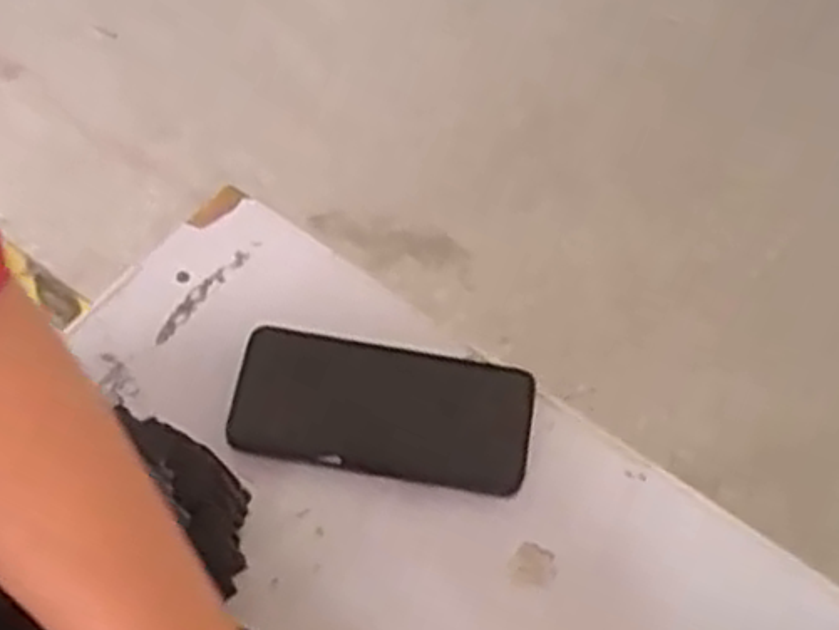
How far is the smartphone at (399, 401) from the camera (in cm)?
63.4
